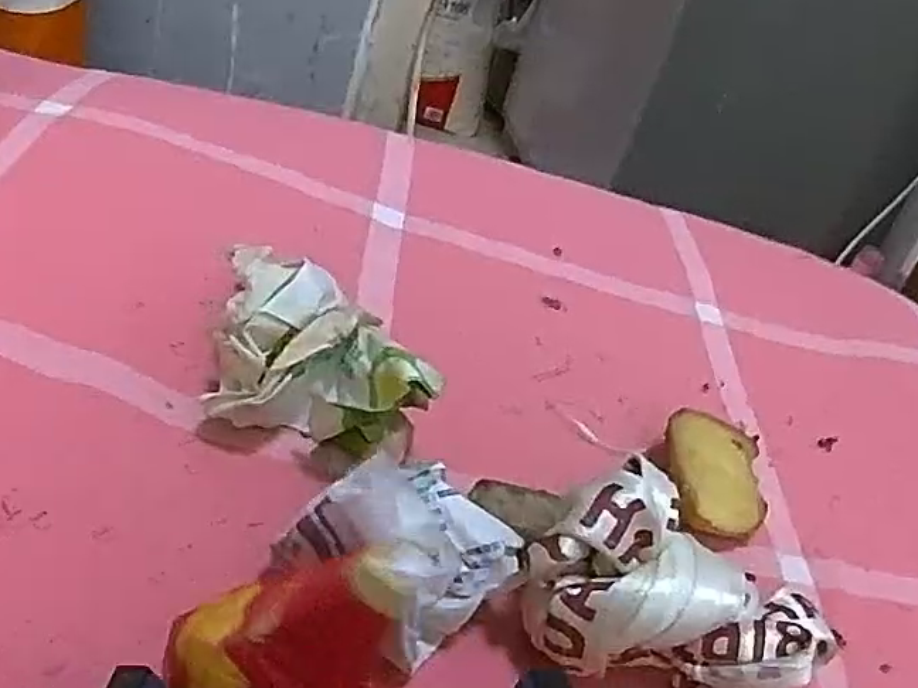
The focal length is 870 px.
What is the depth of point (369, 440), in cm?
16.5
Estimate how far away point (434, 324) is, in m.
0.21
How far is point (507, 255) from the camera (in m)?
0.25
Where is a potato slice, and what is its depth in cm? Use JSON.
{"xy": [717, 477], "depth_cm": 17.8}
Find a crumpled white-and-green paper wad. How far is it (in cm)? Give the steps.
Location: (313, 350)
Opposite edges: (219, 329), (439, 393)
Apparent size = sqrt((439 - 219)^2 + (393 - 329)^2) = 229 px
True size: about 4.4 cm
Distance from the camera = focal length * true size / apparent size = 870 * 4.4 / 229 = 16.7 cm
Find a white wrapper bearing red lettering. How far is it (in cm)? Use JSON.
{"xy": [667, 605], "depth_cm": 12.8}
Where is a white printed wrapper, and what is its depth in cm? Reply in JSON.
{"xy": [412, 548], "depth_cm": 10.8}
